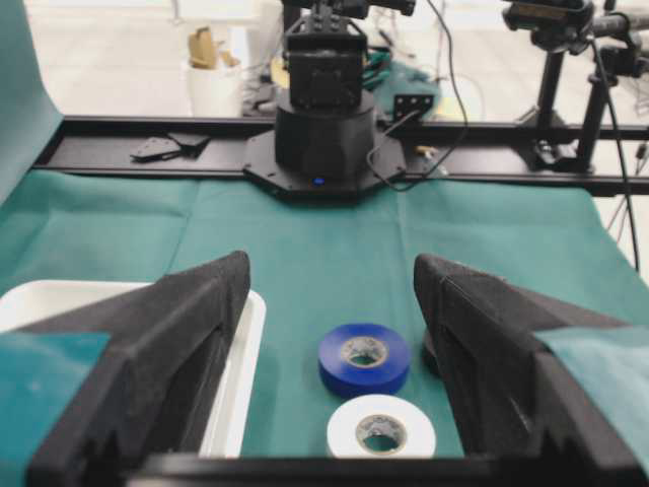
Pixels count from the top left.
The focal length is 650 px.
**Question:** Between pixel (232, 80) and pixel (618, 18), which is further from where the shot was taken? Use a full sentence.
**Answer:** From the camera's viewpoint, the farther of pixel (618, 18) and pixel (232, 80) is pixel (232, 80).

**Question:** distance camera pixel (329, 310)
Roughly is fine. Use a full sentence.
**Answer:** The estimated depth of pixel (329, 310) from the camera is 606 mm.

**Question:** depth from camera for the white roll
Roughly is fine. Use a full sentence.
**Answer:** From the lens, the white roll is about 475 mm away.

